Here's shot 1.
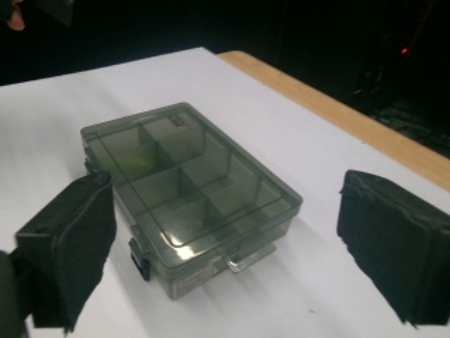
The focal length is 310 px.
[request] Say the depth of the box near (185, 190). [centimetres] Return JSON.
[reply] {"answer_cm": 29.9}
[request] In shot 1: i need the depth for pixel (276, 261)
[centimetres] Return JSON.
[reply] {"answer_cm": 27.2}
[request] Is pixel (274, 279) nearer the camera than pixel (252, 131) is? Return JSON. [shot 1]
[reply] {"answer": true}
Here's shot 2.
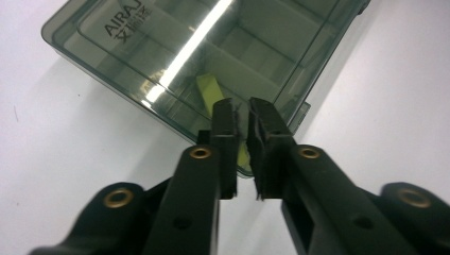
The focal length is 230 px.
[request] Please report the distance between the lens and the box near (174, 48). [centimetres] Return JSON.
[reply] {"answer_cm": 12.6}
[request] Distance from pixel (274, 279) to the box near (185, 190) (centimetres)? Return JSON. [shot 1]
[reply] {"answer_cm": 11.5}
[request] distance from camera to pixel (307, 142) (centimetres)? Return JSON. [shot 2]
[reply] {"answer_cm": 16.6}
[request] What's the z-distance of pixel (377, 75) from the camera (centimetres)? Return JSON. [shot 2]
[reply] {"answer_cm": 18.4}
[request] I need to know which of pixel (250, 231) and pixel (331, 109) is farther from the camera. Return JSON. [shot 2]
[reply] {"answer": "pixel (331, 109)"}
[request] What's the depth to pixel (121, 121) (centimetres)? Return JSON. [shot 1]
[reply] {"answer_cm": 33.3}
